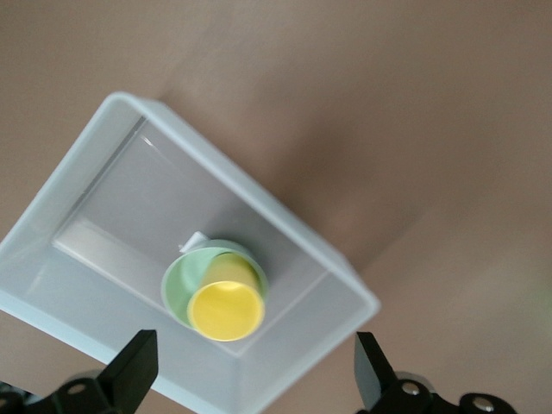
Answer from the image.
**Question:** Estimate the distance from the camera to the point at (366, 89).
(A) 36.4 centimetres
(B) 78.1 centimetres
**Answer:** (A) 36.4 centimetres

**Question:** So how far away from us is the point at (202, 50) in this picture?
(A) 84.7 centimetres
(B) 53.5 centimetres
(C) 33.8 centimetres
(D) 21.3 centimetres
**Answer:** (C) 33.8 centimetres

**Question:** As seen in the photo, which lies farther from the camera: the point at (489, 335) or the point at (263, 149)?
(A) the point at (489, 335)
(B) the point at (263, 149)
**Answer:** (A) the point at (489, 335)

